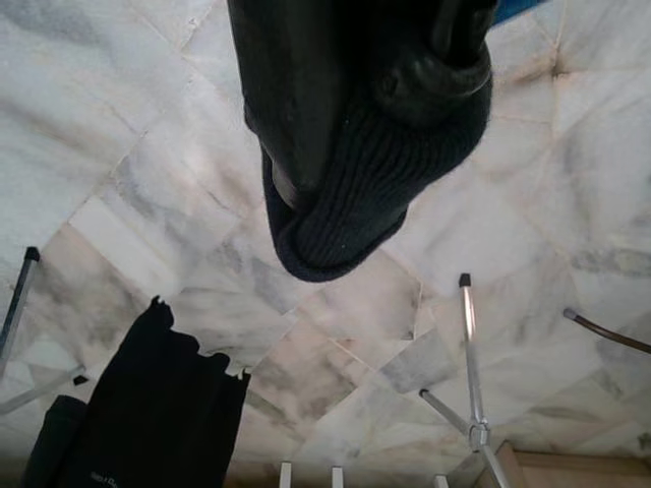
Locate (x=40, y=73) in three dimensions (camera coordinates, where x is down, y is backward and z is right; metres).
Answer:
(-0.340, -0.764, -0.541)

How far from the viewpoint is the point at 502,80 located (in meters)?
0.785

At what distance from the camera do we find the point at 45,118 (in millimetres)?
809

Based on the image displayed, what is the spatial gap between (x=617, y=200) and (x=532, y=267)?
0.234m

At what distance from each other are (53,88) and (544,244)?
110.6cm

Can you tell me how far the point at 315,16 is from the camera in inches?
2.64

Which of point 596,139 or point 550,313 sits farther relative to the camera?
point 550,313

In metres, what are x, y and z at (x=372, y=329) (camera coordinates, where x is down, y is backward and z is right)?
(0.209, -1.106, 0.126)

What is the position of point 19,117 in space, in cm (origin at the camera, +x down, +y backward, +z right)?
(-27.1, -80.7, -61.2)

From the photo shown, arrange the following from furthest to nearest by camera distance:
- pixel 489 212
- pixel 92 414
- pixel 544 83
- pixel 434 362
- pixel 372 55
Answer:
1. pixel 434 362
2. pixel 489 212
3. pixel 544 83
4. pixel 92 414
5. pixel 372 55

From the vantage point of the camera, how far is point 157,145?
84.1cm

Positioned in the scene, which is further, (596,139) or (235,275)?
(235,275)

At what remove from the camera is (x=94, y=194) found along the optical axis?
0.898 metres

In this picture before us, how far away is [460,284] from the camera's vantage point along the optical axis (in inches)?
39.58

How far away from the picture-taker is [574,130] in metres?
0.831

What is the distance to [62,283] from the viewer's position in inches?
40.51

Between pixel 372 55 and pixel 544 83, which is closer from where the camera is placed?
pixel 372 55

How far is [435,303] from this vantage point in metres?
1.056

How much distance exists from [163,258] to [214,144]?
0.325 metres

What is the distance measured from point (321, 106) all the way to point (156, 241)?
0.971 metres

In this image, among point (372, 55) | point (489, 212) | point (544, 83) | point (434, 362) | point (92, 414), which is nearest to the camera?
point (372, 55)

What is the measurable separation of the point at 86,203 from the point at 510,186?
3.094 ft

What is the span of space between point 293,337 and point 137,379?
0.441 m
